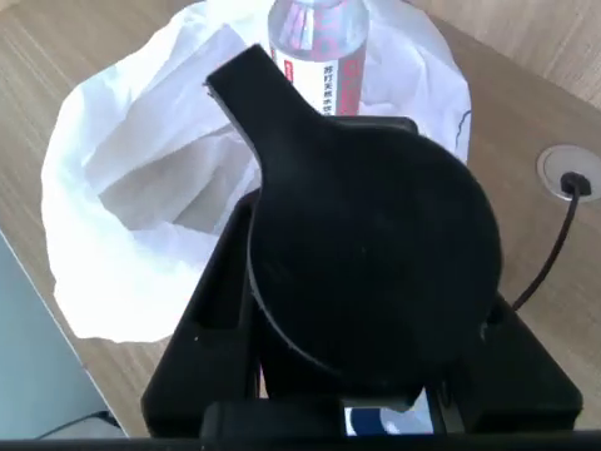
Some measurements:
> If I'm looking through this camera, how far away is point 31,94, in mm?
441
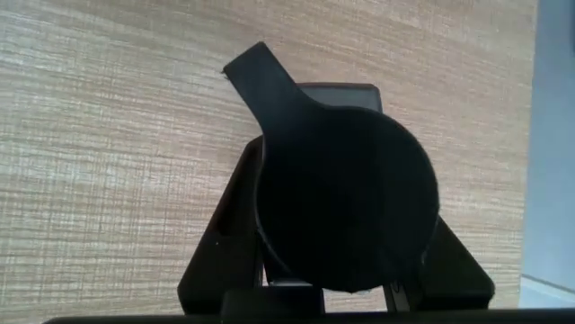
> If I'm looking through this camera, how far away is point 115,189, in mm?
156
